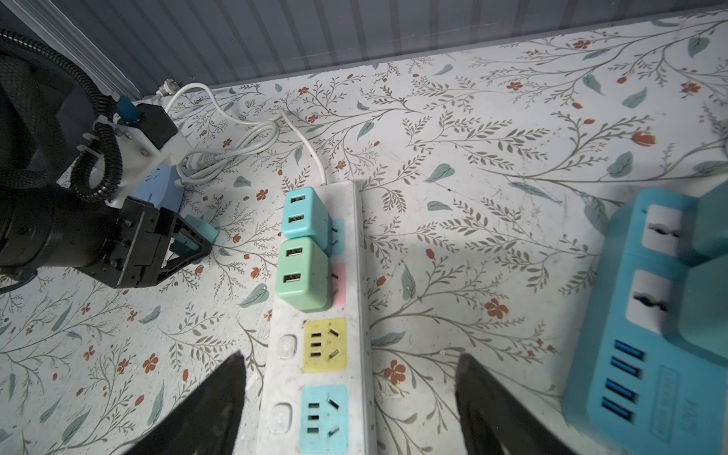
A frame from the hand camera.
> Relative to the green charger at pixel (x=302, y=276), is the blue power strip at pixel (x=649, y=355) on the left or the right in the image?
Right.
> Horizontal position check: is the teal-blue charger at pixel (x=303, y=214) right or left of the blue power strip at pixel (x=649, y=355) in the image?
Left.
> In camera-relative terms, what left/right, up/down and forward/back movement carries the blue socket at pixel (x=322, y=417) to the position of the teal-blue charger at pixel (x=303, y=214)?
Left by 1.7 cm, up by 12.5 cm, forward by 2.5 cm.
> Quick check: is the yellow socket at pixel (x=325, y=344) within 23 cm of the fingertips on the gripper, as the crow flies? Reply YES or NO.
YES.
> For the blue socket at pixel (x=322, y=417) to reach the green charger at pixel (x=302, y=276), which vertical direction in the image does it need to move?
Up.
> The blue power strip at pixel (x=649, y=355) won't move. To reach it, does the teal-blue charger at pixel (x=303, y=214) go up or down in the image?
Down.
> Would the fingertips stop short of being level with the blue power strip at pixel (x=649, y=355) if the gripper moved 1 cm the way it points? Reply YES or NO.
YES.
